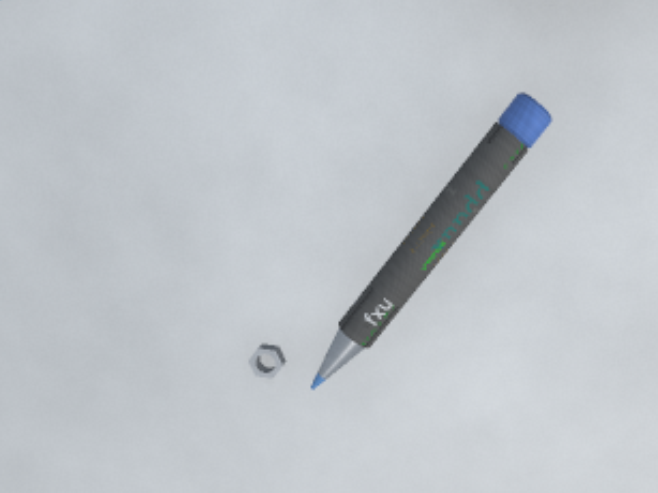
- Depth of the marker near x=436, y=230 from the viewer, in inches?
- 7.5 in.
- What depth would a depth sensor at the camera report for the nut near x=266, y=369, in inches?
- 8.5 in.
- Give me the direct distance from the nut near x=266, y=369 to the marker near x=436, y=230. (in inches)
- 2.9 in.
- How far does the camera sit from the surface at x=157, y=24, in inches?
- 8.2 in.
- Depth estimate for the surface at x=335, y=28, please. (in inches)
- 7.8 in.
